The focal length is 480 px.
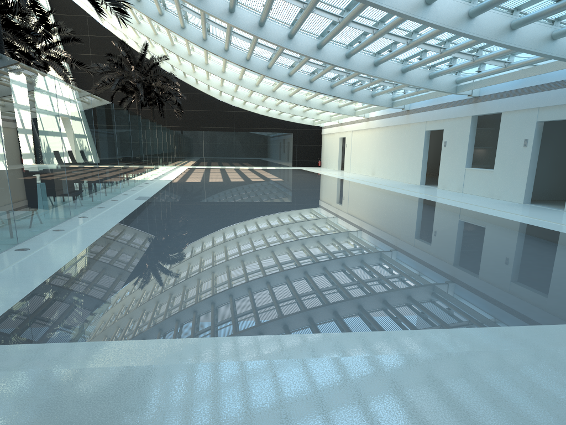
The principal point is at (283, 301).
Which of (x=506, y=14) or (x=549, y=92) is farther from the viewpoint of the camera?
(x=549, y=92)

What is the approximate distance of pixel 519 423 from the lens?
105 inches

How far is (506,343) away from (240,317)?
225 centimetres

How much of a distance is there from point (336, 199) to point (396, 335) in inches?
454

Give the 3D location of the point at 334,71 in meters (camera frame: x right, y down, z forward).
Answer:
(1.97, -8.78, 18.33)

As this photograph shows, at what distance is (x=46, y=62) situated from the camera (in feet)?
63.9

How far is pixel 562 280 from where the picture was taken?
587 cm

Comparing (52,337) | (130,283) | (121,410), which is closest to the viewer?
(121,410)

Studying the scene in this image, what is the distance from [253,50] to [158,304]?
1749cm

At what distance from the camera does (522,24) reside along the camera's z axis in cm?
959

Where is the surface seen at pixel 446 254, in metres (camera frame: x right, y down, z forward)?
(2.46, -0.72, 7.25)

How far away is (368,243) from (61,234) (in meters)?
5.12

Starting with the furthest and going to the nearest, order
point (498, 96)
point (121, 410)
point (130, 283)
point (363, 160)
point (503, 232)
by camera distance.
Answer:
point (363, 160) > point (498, 96) > point (503, 232) > point (130, 283) > point (121, 410)

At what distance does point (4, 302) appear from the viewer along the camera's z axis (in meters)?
4.70

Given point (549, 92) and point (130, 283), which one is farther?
point (549, 92)

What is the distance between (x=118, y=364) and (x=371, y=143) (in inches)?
1052

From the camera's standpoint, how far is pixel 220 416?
2.69 metres

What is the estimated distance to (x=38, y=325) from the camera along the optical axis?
13.6 ft

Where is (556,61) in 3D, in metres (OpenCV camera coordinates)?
(6.46, -5.69, 11.39)

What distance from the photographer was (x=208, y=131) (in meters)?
37.4

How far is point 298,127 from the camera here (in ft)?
129

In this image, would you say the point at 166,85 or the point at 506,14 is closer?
the point at 506,14

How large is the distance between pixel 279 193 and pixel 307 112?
18.9 metres
